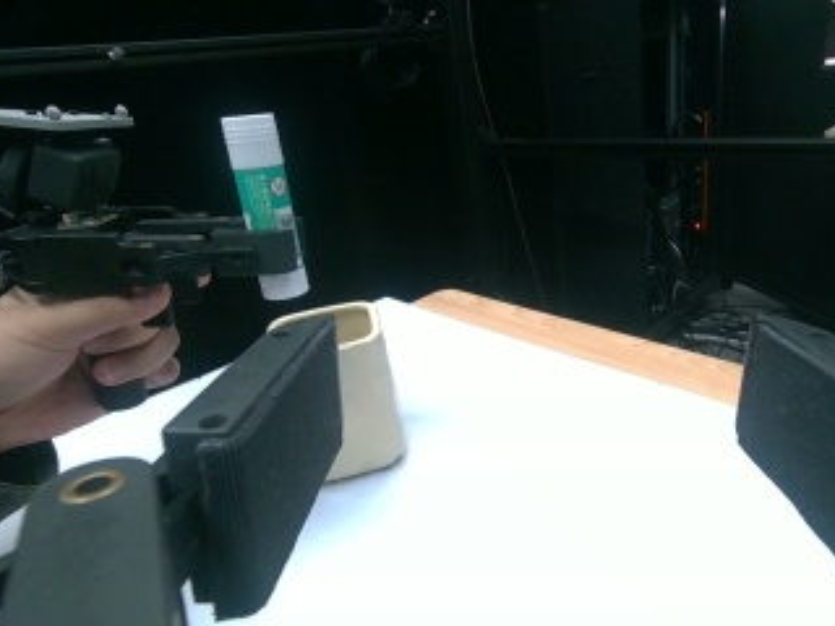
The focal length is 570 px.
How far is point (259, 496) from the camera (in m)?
0.07
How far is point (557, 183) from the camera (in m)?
1.47
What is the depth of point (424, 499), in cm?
38.7
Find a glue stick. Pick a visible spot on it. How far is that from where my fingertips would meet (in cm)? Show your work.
Where the fingertips would meet: pixel (525, 356), depth ≈ 11.2 cm
Glue stick: pixel (251, 136), depth ≈ 28.6 cm
Ahead = object depth - fingertip depth = 28.6 - 11.2 = 17.4 cm
Right of the fingertips ≈ -12.5 cm
Down from the fingertips ≈ -9.9 cm
Total distance = √(ahead² + right² + down²) = √(17.4² + (-12.5)² + (-9.9)²) = 23.6 cm
